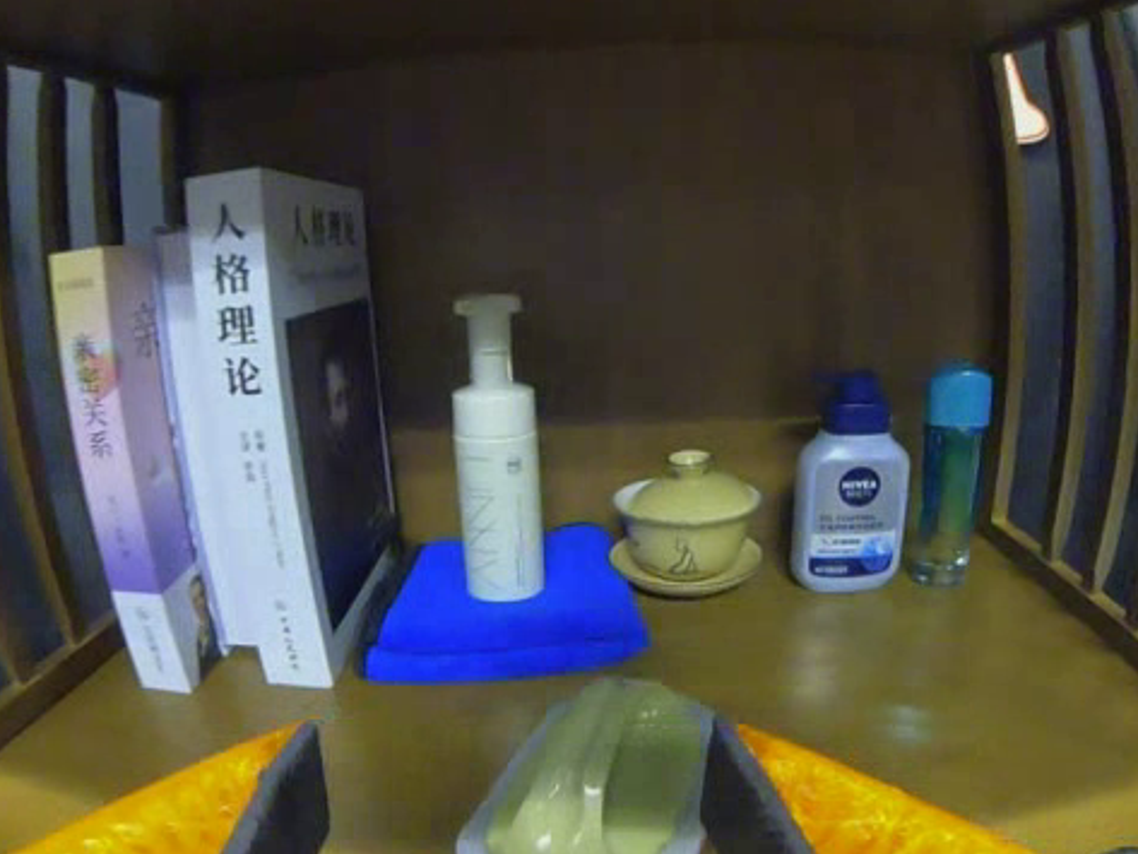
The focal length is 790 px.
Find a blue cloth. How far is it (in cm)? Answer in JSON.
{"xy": [576, 629], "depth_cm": 35.4}
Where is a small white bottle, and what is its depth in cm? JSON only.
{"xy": [492, 400], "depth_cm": 38.4}
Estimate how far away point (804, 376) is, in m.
0.465
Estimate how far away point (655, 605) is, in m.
0.407
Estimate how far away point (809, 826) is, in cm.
10.0
